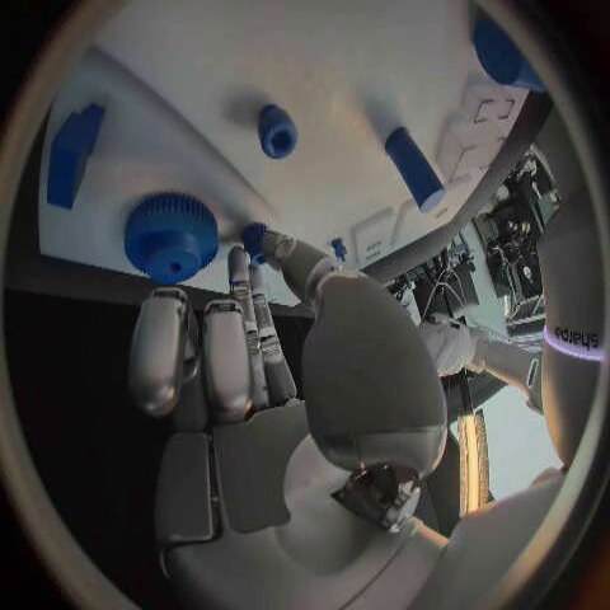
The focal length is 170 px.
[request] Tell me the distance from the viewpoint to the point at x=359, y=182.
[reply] 4.2 in
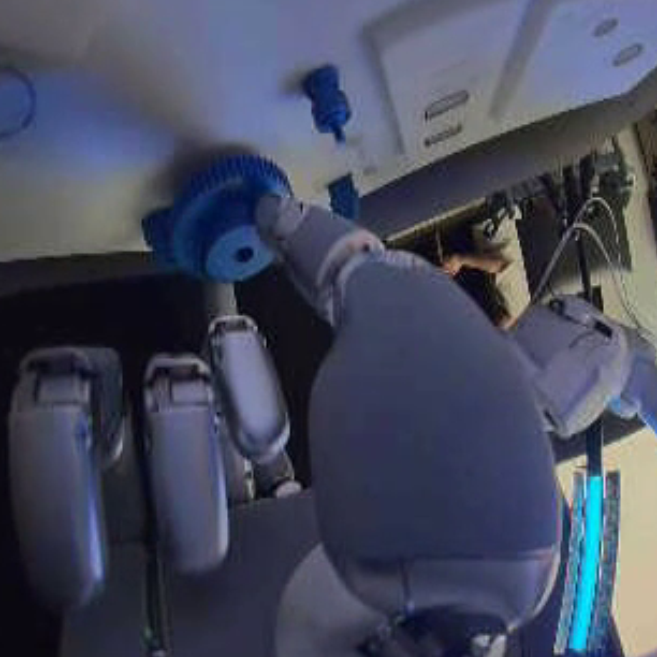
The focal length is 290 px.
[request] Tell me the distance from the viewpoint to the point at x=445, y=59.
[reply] 3.5 in
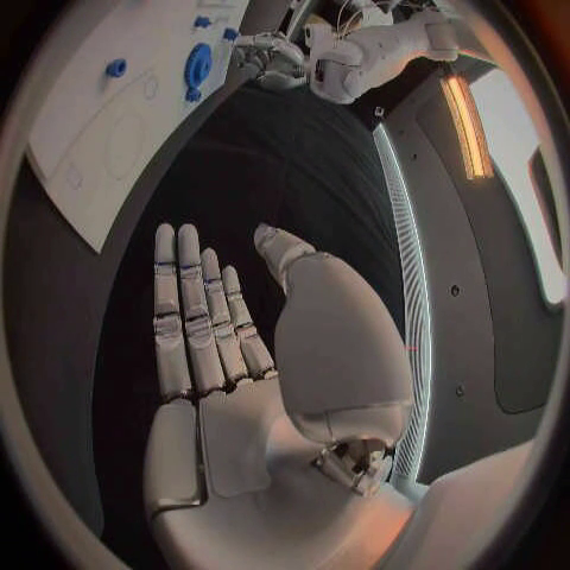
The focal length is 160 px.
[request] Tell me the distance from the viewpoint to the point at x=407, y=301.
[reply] 40.9 in
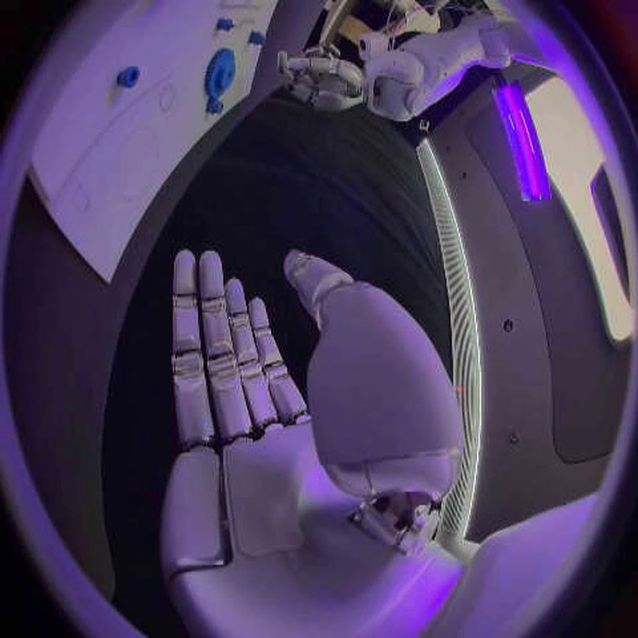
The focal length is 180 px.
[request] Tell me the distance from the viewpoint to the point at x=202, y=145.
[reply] 8.3 in
